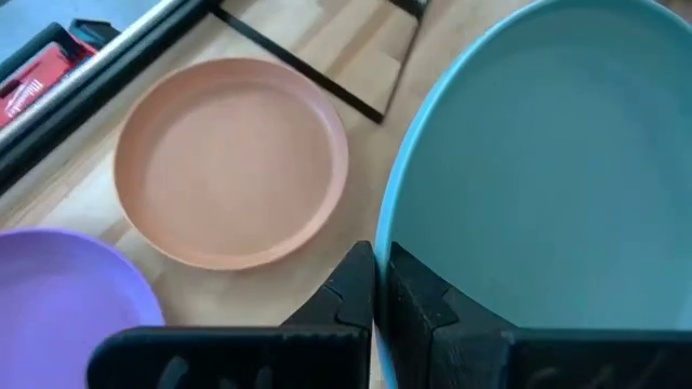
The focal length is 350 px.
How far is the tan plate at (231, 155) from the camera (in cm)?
28.2
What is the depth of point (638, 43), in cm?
13.4
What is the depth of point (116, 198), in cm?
28.3
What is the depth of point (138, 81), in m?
0.316
